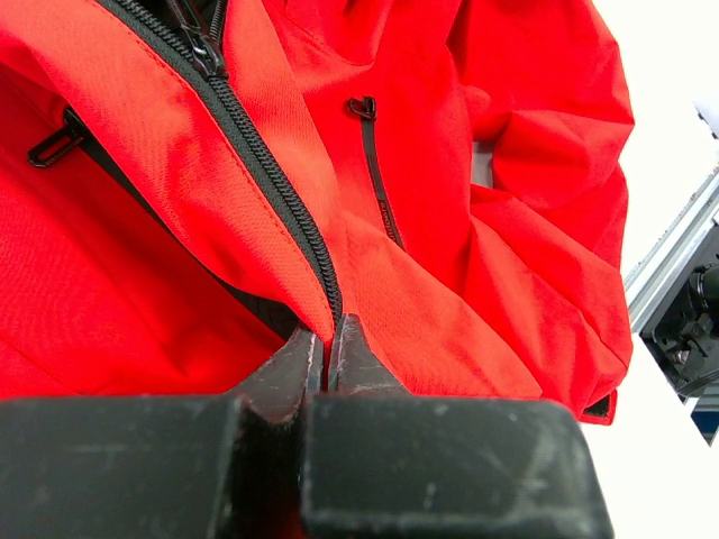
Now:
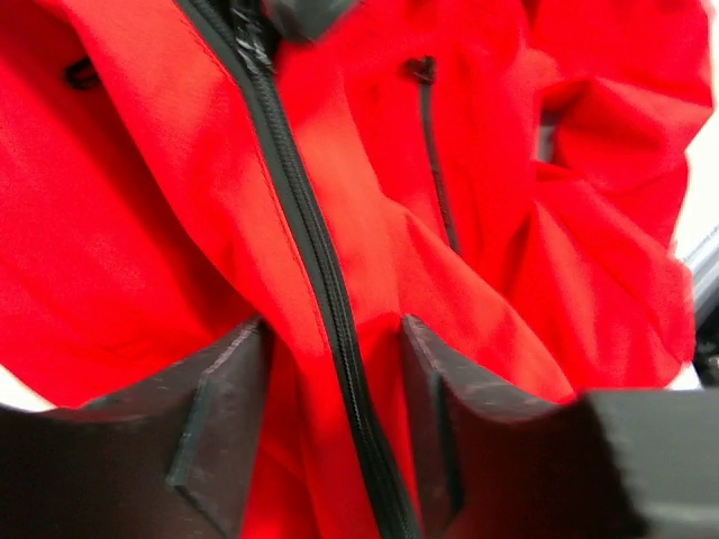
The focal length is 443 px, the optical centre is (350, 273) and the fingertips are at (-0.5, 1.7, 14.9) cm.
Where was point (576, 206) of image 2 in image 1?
[514, 226]
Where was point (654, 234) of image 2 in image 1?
[589, 243]
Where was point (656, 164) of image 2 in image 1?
[583, 180]
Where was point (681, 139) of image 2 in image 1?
[601, 156]
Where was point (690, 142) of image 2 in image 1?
[618, 154]
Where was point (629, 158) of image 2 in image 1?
[559, 178]
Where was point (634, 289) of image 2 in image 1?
[570, 293]
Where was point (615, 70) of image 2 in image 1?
[540, 99]
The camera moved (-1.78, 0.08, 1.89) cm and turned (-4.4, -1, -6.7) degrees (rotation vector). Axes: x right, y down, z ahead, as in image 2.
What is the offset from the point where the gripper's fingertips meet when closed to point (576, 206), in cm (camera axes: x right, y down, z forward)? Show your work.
Same point in image 1: (514, 226)
Lens distortion: small
With the camera's turn undone = (514, 226) rotated by (4.4, 1, 6.7) degrees = (531, 211)
Shift in x = 531 - 576 = -45 px
Pixels from centre = 531 - 350 = 181 px
Depth = (focal length · move right - pixels from centre · move ahead) / shift = (443 · (-1.78) - 181 · 1.89) / (-45) = (-788.54 - 342.09) / (-45) = -1130.63 / (-45) = 25.1 cm
Right of the camera = (x - centre x) · depth / focal length = (576 - 350) · 25.1 / 443 = 12.8 cm
Down from the camera = (y - centre y) · depth / focal length = (206 - 273) · 25.1 / 443 = -3.8 cm
From the fingertips = (right, down, depth) - fingertips = (12.8, -3.8, 25.1) - (-0.5, 1.7, 14.9) = (13.3, -5.5, 10.2) cm
Would the fingertips close on that exact spot? no
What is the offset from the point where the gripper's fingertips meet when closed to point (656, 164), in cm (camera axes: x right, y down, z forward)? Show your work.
Same point in image 1: (583, 180)
Lens distortion: small
With the camera's turn undone = (583, 180) rotated by (4.4, 1, 6.7) degrees = (609, 172)
Shift in x = 609 - 656 = -47 px
Pixels from centre = 609 - 350 = 259 px
Depth = (focal length · move right - pixels from centre · move ahead) / shift = (443 · (-1.78) - 259 · 1.89) / (-47) = (-788.54 - 489.51) / (-47) = -1278.05 / (-47) = 27.2 cm
Right of the camera ≈ 19.1 cm
Down from the camera ≈ -6.8 cm
From the fingertips = (right, down, depth) - fingertips = (19.1, -6.8, 27.2) - (-0.5, 1.7, 14.9) = (19.6, -8.5, 12.3) cm
Would the fingertips close on that exact spot? no
